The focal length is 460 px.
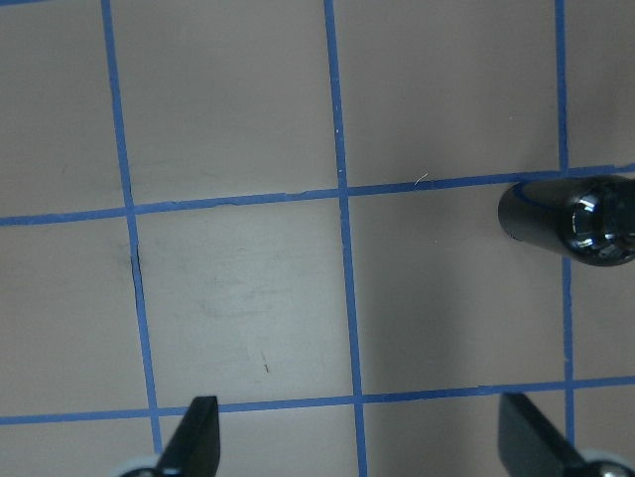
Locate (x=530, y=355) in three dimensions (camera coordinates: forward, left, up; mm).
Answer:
(519, -236, -133)

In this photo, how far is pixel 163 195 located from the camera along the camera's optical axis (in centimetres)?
51.4

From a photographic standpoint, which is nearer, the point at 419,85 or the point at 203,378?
the point at 419,85

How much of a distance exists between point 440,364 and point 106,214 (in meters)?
0.414

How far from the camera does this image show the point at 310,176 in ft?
1.664

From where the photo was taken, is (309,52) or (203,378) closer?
(309,52)

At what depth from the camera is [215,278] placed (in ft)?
1.711

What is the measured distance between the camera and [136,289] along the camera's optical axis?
525 mm

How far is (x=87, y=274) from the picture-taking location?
52.5 centimetres

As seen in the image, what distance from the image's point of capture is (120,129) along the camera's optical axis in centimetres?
50.7

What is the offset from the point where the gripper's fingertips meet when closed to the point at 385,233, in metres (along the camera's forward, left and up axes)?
(0.350, -0.059, 0.064)

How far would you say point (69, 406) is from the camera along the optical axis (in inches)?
21.32

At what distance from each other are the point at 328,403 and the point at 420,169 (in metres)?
0.287

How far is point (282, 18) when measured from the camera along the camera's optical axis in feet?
1.611

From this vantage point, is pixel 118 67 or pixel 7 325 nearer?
pixel 118 67

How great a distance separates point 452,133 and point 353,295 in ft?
0.684

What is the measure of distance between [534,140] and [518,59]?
3.46 inches

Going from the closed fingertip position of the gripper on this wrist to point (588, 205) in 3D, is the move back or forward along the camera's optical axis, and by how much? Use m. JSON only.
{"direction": "forward", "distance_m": 0.184}

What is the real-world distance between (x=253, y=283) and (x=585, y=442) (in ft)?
1.391

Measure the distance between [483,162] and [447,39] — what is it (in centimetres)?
13.6

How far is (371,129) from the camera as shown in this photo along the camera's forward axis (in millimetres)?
500

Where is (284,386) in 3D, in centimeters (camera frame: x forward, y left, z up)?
(53.2, 4.4, -17.2)

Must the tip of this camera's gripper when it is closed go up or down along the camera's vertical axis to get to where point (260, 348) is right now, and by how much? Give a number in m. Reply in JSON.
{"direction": "down", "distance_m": 0.069}

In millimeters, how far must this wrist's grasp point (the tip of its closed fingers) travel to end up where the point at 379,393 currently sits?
391

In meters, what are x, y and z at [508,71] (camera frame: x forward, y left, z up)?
(0.490, -0.199, 0.178)
